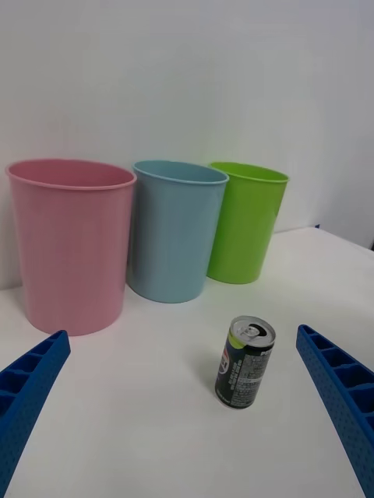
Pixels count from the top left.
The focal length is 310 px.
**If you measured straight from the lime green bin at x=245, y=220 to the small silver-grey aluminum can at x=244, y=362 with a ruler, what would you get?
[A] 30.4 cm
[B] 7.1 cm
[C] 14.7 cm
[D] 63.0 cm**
[A] 30.4 cm

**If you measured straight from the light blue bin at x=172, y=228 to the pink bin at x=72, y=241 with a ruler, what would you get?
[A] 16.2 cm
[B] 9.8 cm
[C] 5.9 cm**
[A] 16.2 cm

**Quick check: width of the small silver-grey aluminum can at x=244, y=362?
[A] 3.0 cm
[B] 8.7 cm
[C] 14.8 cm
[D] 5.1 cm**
[D] 5.1 cm

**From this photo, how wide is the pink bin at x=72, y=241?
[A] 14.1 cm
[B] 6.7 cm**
[A] 14.1 cm

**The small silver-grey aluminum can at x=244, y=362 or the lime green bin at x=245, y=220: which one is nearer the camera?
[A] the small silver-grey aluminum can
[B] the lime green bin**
[A] the small silver-grey aluminum can

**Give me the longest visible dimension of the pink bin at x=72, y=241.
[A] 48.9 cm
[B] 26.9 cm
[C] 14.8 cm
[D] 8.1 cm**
[B] 26.9 cm

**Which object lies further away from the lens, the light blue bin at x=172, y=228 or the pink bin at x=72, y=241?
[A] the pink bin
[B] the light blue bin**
[B] the light blue bin

